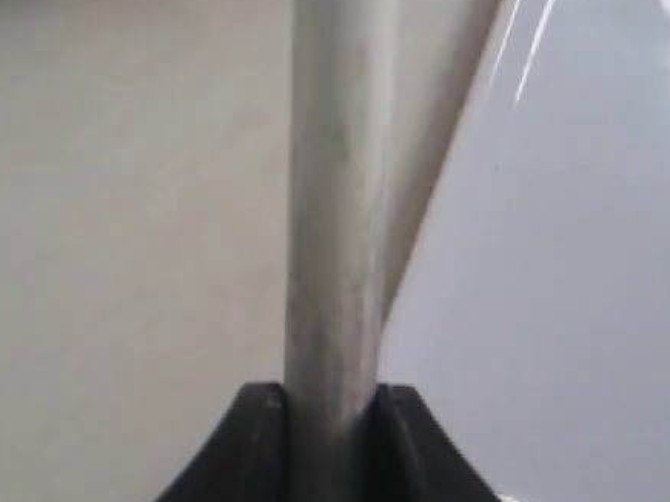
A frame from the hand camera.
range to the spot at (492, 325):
25.5 centimeters
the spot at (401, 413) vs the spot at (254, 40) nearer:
the spot at (401, 413)
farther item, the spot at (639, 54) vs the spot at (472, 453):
the spot at (639, 54)
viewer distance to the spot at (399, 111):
26.7 centimeters
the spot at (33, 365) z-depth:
22.8 centimeters
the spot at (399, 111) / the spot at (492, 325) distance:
8.1 centimeters
